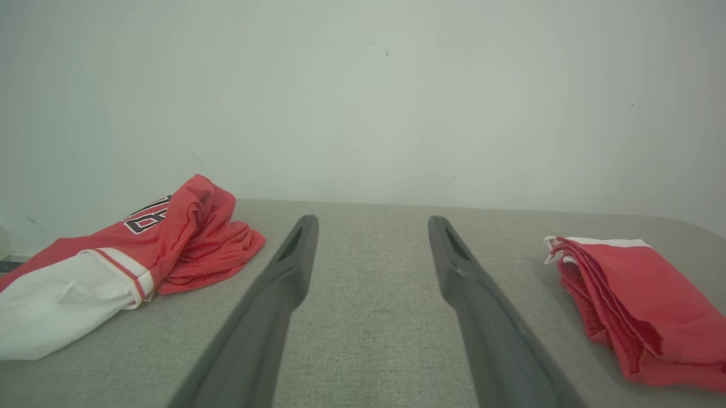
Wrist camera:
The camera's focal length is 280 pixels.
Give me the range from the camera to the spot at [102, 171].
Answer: Maybe 595 millimetres.
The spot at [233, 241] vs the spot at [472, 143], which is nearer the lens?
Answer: The spot at [233, 241], it seems.
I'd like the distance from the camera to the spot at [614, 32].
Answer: 524 millimetres or so.
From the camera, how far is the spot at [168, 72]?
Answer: I'd say 522 millimetres.
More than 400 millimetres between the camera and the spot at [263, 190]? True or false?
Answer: true
